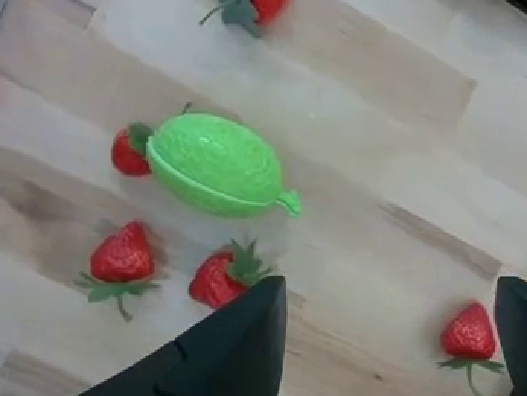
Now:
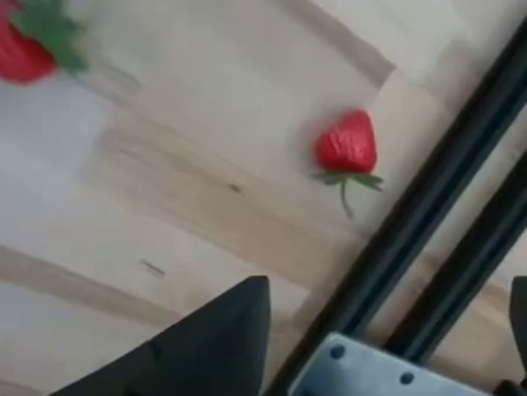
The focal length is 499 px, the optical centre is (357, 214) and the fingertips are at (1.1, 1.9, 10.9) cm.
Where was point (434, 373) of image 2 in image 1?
out of view
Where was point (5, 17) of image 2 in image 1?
[221, 266]
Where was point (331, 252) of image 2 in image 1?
out of view
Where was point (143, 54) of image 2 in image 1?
[309, 278]
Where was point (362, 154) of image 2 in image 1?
[483, 343]
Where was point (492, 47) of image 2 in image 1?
out of view
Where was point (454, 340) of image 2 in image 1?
out of view
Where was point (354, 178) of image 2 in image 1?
[477, 364]
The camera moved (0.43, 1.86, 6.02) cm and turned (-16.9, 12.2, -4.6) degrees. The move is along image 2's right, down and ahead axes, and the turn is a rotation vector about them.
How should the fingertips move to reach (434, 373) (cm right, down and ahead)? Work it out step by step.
Match in image 1: out of view, so can't triangulate
Estimated depth ≈ 32.0 cm
Right of the camera = (x − centre x) × depth ÷ focal length = (434 − 357) × 32.0 ÷ 499 = 4.9 cm
Down from the camera = (y − centre y) × depth ÷ focal length = (373 − 214) × 32.0 ÷ 499 = 10.2 cm
Offset = (right, down, depth) − fingertips = (4.9, 10.2, 32.0) − (1.1, 1.9, 10.9) = (3.8, 8.3, 21.1) cm
Between the fingers? no
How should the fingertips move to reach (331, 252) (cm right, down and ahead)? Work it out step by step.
Match in image 1: out of view, so can't triangulate
Estimated depth ≈ 28.9 cm
Right of the camera = (x − centre x) × depth ÷ focal length = (331 − 357) × 28.9 ÷ 499 = -1.5 cm
Down from the camera = (y − centre y) × depth ÷ focal length = (252 − 214) × 28.9 ÷ 499 = 2.2 cm
Offset = (right, down, depth) − fingertips = (-1.5, 2.2, 28.9) − (1.1, 1.9, 10.9) = (-2.6, 0.3, 18.0) cm
Between the fingers? no
